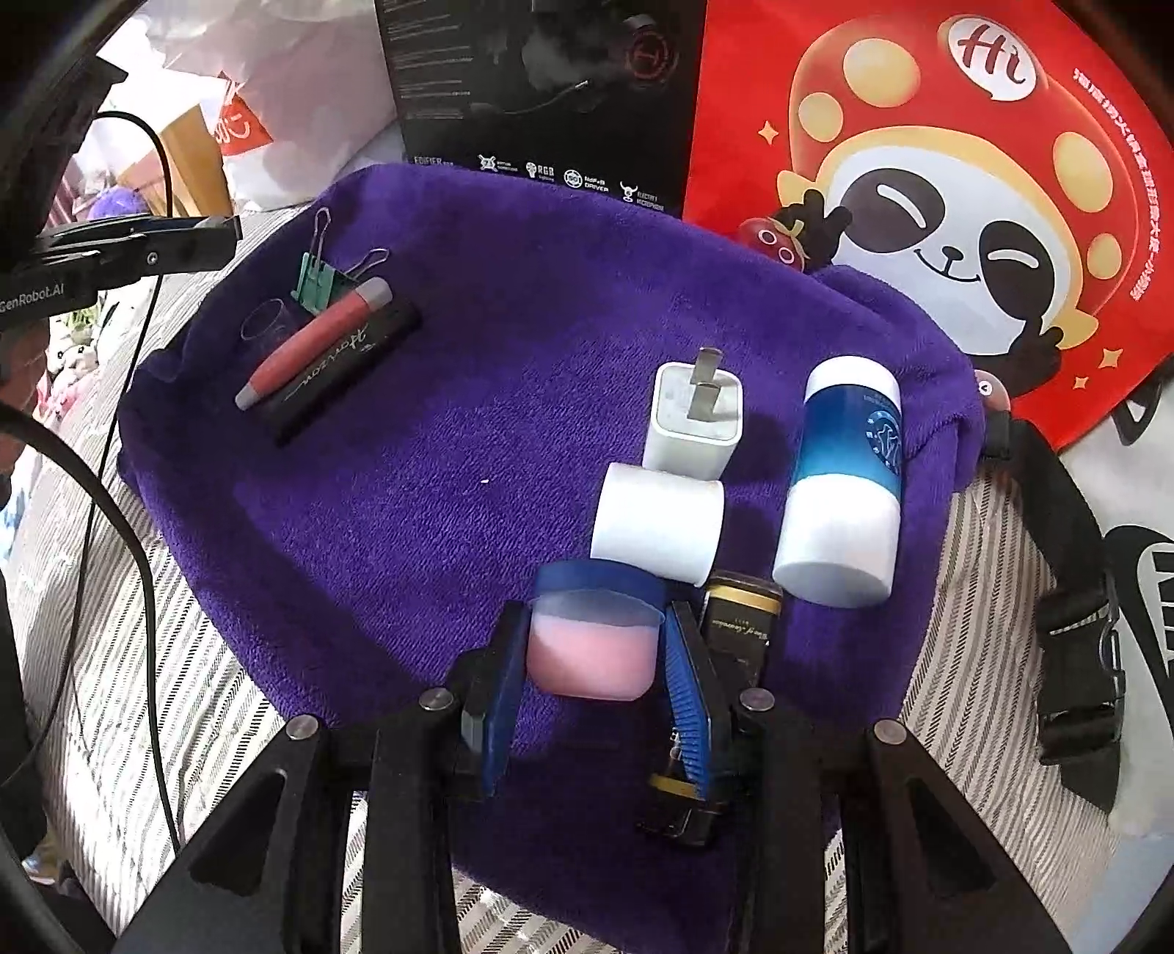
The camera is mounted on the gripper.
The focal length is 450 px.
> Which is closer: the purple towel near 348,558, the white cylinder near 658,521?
the white cylinder
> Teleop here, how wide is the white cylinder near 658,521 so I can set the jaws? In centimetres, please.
3.1 centimetres
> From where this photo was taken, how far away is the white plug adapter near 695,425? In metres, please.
0.119 metres
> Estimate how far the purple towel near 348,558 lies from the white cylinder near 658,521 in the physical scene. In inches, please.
3.9 inches
